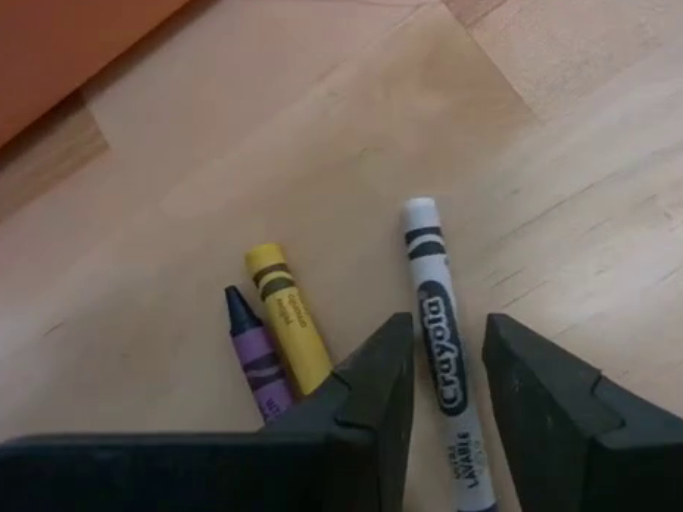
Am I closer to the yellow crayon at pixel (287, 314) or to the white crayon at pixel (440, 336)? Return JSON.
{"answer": "white crayon"}
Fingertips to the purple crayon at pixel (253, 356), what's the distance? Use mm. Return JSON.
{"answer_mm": 46}
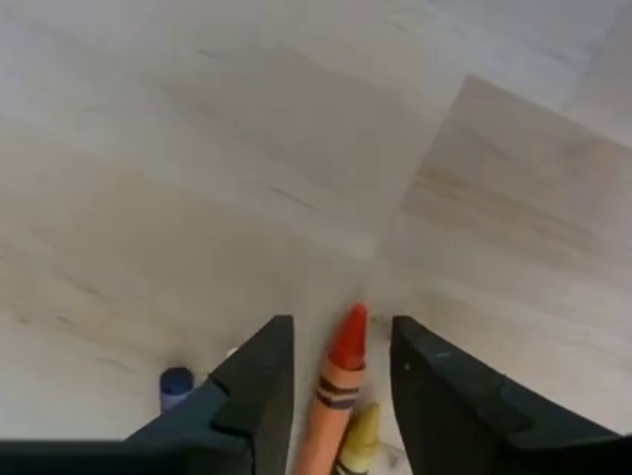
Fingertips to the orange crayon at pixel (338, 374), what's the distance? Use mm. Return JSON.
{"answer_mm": 8}
